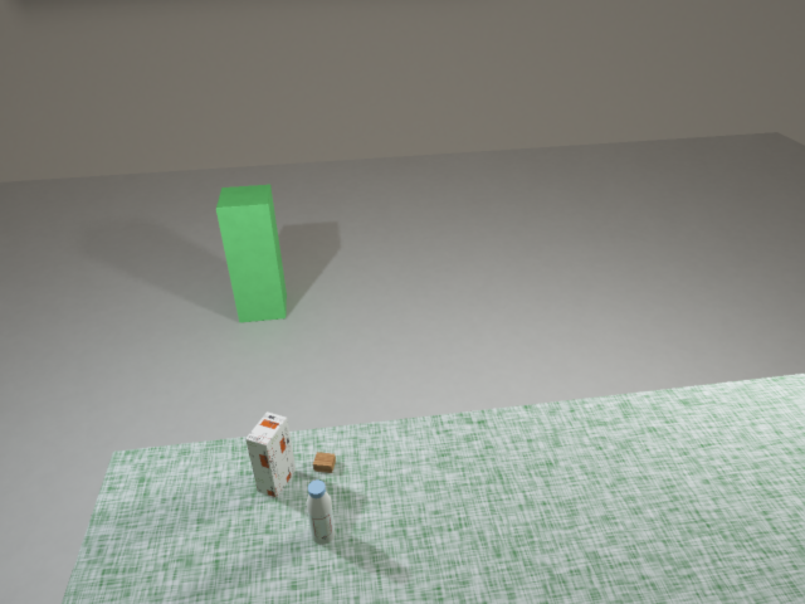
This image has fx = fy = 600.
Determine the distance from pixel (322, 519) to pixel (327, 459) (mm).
~190 mm.
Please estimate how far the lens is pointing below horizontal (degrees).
~34 degrees.
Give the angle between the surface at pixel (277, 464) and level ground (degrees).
~89 degrees.
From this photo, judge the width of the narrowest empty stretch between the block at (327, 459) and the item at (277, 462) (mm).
~38 mm.
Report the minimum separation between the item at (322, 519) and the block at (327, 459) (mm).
~122 mm.
